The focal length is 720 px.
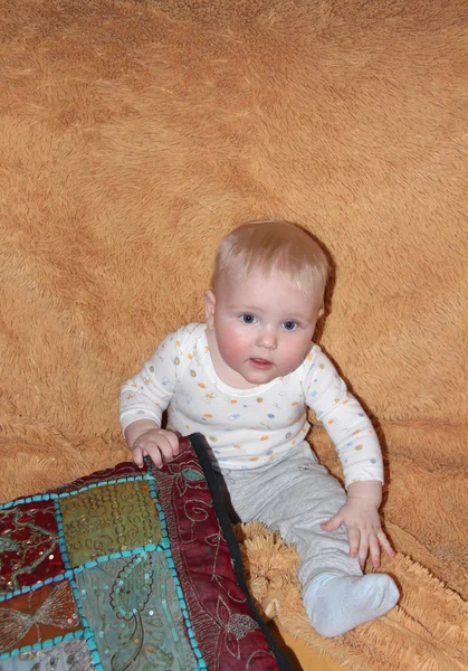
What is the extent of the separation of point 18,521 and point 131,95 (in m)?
0.63

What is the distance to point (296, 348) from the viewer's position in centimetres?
104

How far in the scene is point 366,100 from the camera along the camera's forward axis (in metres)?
1.07

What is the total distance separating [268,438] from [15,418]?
42cm

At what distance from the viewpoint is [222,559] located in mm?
901

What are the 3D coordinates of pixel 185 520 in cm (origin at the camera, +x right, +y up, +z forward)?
(-6, -24, 93)

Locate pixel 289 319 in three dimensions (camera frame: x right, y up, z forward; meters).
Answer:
(0.08, 0.02, 1.02)

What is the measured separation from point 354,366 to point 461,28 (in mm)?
542

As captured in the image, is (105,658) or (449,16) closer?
(105,658)

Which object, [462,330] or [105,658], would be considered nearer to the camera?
[105,658]

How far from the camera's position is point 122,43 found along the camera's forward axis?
3.50 feet

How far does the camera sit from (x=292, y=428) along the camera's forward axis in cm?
118

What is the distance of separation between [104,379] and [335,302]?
15.9 inches

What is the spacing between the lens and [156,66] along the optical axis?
1067 mm

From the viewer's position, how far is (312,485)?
1.13 m

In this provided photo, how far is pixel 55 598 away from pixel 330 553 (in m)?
0.38

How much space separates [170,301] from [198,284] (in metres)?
0.05

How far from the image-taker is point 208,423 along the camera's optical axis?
1166 millimetres

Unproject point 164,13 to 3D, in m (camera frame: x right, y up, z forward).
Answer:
(-0.10, 0.48, 1.07)

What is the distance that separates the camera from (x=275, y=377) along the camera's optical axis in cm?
108
